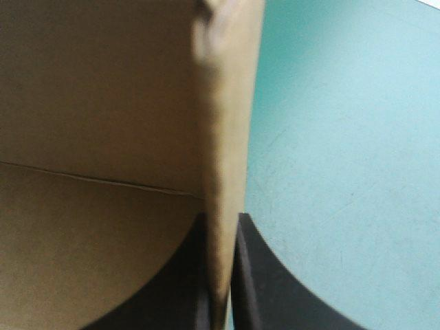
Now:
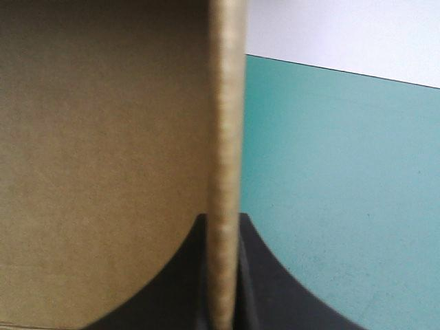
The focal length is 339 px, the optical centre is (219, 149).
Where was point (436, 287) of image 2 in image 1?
out of view
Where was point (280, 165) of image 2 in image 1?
[350, 76]
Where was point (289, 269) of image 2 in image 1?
[346, 192]
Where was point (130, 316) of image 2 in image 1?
on the gripper
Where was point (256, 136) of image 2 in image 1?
[324, 39]
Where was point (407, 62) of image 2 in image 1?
out of view
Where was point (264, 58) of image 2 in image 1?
out of view
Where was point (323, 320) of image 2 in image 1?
on the gripper
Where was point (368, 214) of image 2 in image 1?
out of view
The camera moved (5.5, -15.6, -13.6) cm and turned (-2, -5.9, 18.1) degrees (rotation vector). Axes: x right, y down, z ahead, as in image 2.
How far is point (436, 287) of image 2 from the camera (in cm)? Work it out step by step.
Match in image 1: out of view, so can't triangulate
Depth by eye ≈ 37.0 cm
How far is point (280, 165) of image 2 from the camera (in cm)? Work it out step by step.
Match in image 1: (350, 76)
Lens distortion: small
With the camera's turn undone = (350, 76) rotated by (2, 5.9, -18.1) degrees = (360, 15)
Disparity in y = 15 − 165 = -150 px
Pixels from centre = 15 − 149 = -134 px
Depth = (focal length × move down − pixels from centre × move ahead) ÷ disparity = (339 × (-15.6) − (-134) × (-13.6)) ÷ (-150) = (-5288.4 − 1822.4) ÷ (-150) = -7110.8 ÷ (-150) = 47.4 cm
